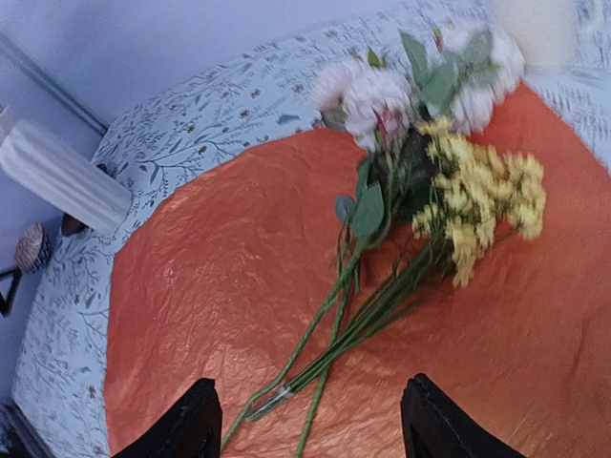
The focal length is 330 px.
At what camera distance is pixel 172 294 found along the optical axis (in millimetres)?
296

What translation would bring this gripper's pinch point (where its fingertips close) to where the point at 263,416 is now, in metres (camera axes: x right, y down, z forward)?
(-0.033, 0.089, 0.121)

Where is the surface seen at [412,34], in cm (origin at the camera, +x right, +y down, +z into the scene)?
(13.4, -24.3, 34.5)

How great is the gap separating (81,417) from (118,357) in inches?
4.83

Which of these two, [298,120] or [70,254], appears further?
[70,254]

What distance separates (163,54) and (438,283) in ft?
2.004

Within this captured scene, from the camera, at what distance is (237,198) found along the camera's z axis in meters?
0.301

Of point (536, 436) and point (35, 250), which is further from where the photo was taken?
point (35, 250)

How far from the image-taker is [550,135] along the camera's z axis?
21.2 centimetres

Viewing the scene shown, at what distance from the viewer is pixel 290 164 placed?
305 mm

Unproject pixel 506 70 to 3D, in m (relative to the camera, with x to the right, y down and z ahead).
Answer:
(0.158, -0.125, 0.203)

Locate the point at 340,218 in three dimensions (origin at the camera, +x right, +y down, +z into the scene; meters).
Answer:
(0.028, -0.007, 0.267)

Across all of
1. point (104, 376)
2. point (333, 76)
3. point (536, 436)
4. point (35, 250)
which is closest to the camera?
point (536, 436)

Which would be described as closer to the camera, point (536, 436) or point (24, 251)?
point (536, 436)

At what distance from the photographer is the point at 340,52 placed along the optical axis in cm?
38.7

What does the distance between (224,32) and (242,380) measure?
525mm

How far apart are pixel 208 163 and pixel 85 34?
0.450 meters

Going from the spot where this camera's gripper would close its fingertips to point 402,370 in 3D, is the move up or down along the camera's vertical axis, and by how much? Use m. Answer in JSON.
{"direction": "down", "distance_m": 0.040}

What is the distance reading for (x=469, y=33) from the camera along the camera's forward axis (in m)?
0.211

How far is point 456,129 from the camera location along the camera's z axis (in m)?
0.234

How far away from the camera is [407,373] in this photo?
18.7 centimetres

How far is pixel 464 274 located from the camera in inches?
7.48

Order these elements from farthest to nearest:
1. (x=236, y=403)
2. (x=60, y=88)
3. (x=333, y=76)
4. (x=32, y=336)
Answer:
(x=60, y=88) → (x=32, y=336) → (x=333, y=76) → (x=236, y=403)

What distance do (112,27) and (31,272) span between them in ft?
1.698

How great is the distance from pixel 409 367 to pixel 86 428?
389mm

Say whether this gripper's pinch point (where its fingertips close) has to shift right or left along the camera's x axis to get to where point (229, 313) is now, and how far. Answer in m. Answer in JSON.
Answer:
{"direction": "left", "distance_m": 0.065}

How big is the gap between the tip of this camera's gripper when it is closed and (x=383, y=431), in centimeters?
12.1
